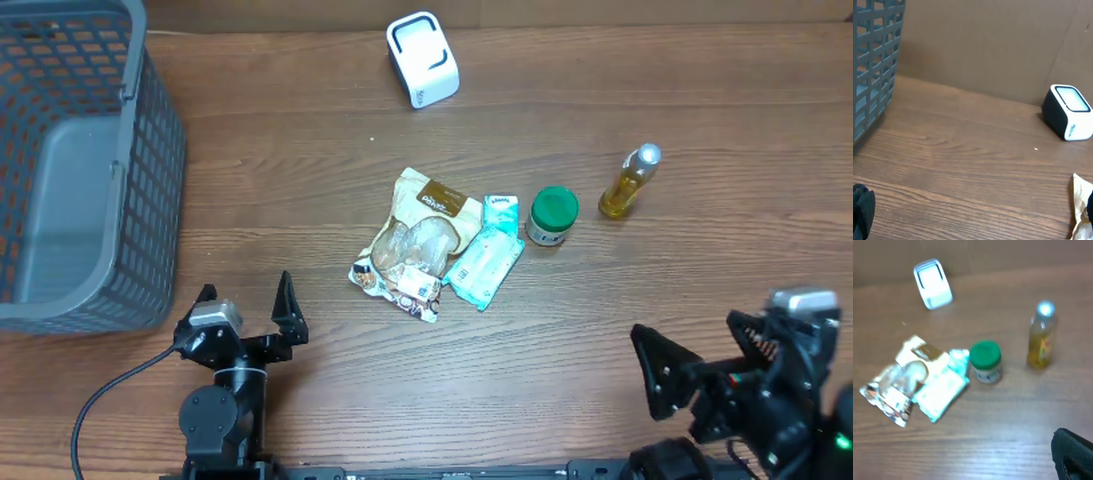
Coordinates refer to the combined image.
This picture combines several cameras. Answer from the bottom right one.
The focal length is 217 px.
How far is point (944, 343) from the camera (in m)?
0.603
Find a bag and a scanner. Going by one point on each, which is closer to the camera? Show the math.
Bag: pixel (903, 384), depth ≈ 52.9 cm
Scanner: pixel (932, 283), depth ≈ 65.7 cm
Comparison: 52.9 < 65.7
Closer to the camera: bag
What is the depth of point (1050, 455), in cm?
39.1
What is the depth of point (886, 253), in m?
0.746
